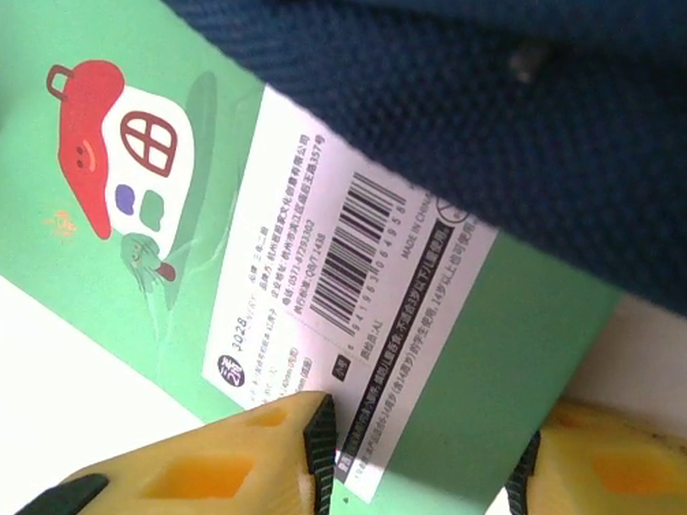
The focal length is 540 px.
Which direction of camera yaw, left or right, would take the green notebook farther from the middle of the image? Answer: Right
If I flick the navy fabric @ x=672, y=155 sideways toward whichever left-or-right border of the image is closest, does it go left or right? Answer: Right
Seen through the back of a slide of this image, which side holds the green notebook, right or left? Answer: Right
